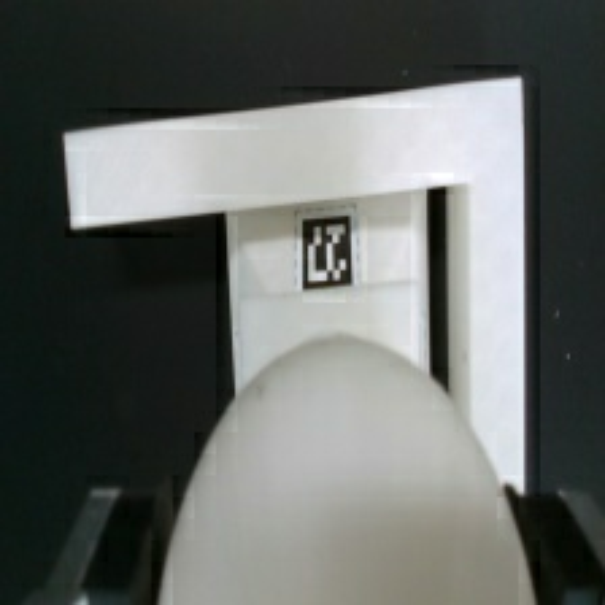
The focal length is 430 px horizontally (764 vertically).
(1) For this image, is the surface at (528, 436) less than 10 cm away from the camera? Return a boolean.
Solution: False
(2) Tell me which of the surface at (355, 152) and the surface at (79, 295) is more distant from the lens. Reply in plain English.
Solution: The surface at (79, 295) is further away.
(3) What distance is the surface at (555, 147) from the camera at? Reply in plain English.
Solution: About 18.3 cm from the camera.
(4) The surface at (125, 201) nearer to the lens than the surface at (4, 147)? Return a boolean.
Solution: True
